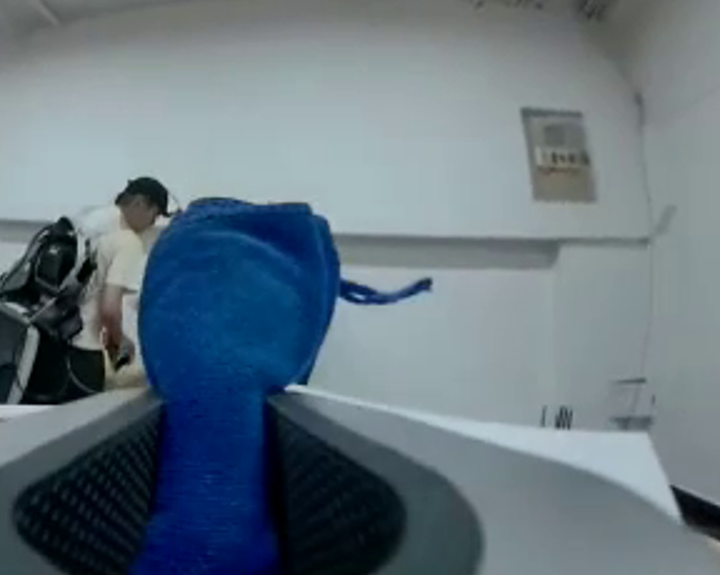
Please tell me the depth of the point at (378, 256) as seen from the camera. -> Close to 6.8ft.
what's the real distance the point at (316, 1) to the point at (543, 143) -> I'd say 5.3ft.
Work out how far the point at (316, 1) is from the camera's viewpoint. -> Roughly 6.5ft.
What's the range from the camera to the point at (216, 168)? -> It's about 6.2ft away.
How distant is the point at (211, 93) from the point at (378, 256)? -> approx 4.4ft
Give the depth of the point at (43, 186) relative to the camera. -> It's roughly 5.7ft from the lens.
